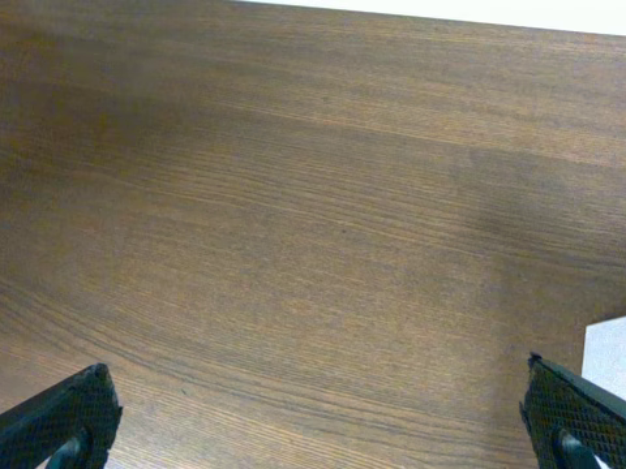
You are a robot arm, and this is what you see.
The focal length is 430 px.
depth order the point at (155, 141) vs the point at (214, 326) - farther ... The point at (155, 141).
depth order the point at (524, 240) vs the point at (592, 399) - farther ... The point at (524, 240).
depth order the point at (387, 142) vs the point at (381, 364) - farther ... The point at (387, 142).
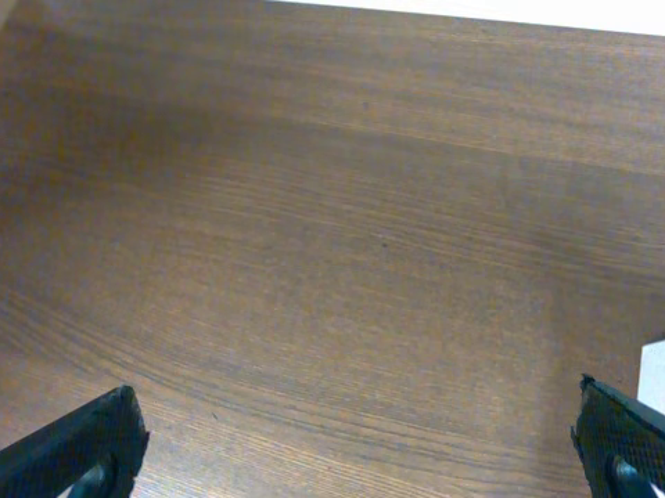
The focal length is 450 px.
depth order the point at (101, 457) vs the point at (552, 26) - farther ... The point at (552, 26).
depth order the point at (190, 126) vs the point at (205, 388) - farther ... The point at (190, 126).
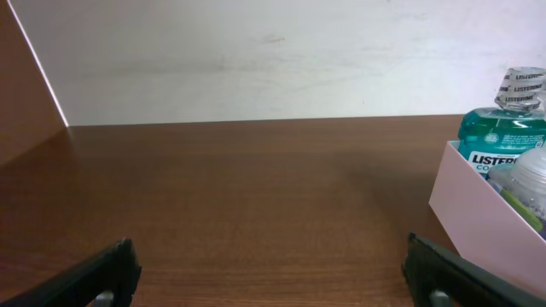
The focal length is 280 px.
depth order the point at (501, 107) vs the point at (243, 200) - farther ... The point at (243, 200).
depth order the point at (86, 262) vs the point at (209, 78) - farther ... The point at (209, 78).
